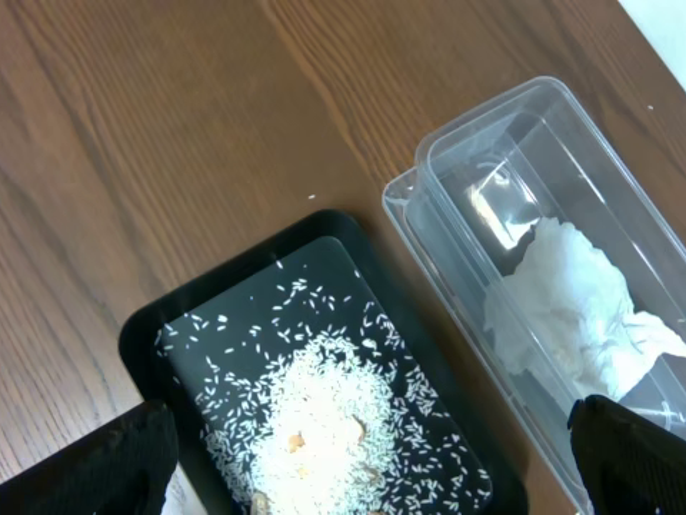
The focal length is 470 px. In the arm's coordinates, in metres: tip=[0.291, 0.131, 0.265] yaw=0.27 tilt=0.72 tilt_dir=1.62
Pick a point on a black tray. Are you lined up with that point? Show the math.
Black tray: pixel (239, 281)
Spot straight below the gripper: (299, 383)
Error right in the image: about -0.052 m
Error up in the image: about 0.079 m
Image right, in the arm's axes = (cos(yaw), sin(yaw)) = (cos(0.27), sin(0.27)) = (0.964, 0.267)
Image up, in the arm's axes = (-sin(yaw), cos(yaw)) = (-0.267, 0.964)
Move = error right * image right + error up * image up = -0.052 * (0.964, 0.267) + 0.079 * (-0.267, 0.964) = (-0.071, 0.062) m
New position = tip + move = (0.291, 0.131) + (-0.071, 0.062) = (0.220, 0.193) m
Distance to move = sqrt((-0.071)^2 + 0.062^2) = 0.094 m
Lined up (within 0.02 m)? 0.094 >= 0.02, so no
